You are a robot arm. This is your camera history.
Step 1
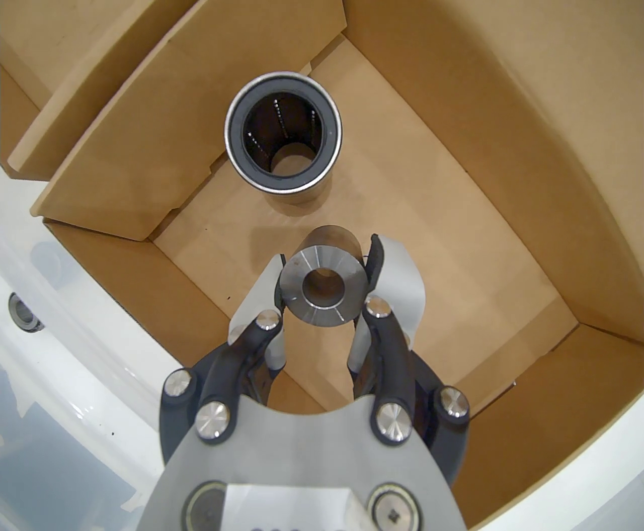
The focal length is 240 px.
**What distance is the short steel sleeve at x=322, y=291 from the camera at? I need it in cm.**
11.3 cm

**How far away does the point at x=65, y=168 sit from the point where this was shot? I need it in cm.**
10.8 cm

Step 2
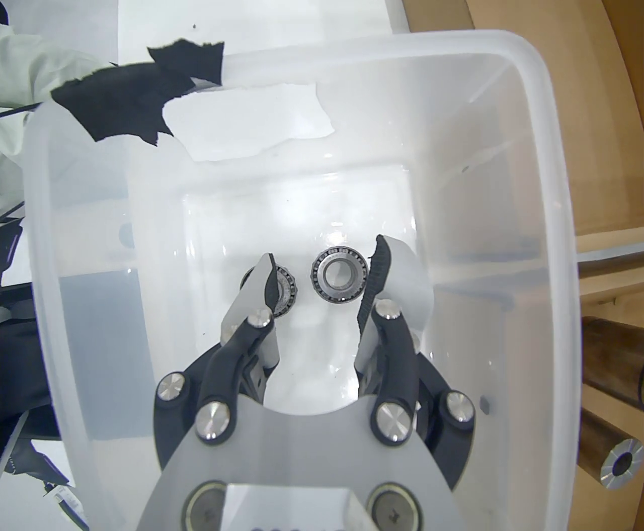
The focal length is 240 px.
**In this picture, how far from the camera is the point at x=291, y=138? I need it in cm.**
12.8 cm

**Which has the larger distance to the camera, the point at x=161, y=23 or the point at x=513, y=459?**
The point at x=161, y=23

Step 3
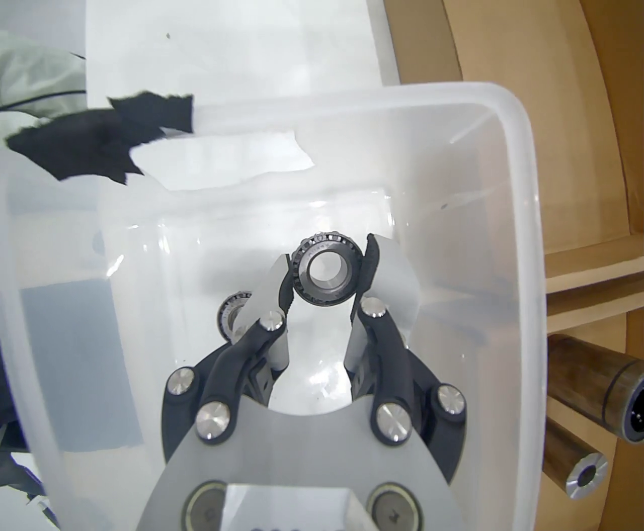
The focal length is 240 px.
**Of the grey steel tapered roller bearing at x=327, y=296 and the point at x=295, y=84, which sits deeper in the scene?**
The point at x=295, y=84

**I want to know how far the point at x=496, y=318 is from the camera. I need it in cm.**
9.4 cm

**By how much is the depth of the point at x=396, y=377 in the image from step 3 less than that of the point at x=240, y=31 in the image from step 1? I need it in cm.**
4.8 cm

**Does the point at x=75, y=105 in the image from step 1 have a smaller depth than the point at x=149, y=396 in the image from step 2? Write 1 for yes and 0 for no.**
1

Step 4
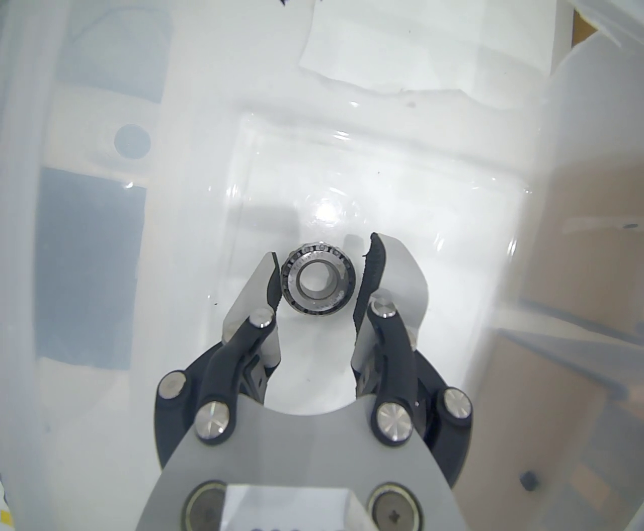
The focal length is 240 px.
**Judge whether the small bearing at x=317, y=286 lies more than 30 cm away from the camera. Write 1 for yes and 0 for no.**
0

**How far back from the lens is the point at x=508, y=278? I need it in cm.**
13.8 cm

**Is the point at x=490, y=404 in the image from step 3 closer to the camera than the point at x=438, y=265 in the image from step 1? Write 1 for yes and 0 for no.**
1

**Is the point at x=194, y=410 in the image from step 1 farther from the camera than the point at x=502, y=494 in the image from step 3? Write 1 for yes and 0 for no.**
0

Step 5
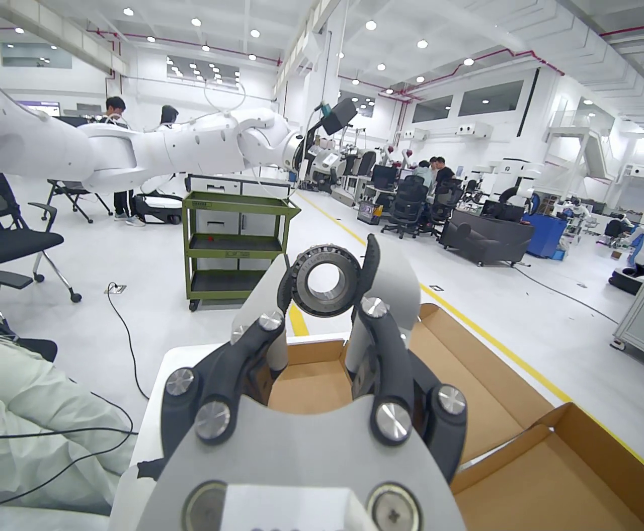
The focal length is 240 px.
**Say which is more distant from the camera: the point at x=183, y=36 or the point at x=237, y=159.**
The point at x=183, y=36

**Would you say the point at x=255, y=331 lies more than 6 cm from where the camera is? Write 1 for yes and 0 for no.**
1

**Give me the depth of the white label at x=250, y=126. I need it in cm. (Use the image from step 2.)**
11.1 cm

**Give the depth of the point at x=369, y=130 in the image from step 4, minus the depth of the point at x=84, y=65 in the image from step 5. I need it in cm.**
-520.4 cm

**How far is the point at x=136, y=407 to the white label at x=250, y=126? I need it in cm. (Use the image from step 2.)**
22.1 cm

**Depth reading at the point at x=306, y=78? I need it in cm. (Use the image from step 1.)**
9.6 cm

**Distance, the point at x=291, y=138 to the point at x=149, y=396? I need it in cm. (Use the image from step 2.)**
21.3 cm

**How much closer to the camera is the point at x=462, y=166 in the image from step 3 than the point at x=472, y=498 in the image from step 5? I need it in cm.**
17.9 cm

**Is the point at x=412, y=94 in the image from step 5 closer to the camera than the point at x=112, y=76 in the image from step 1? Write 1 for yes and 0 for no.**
0

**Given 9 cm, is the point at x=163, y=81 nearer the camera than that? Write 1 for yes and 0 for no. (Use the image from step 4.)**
0

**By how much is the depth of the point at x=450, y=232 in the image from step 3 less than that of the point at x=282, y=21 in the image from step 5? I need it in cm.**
462.2 cm

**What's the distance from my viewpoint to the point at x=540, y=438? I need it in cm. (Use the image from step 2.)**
8.5 cm

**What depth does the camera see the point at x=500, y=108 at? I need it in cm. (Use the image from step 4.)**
12.7 cm

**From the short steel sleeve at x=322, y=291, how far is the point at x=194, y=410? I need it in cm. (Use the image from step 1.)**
6.6 cm

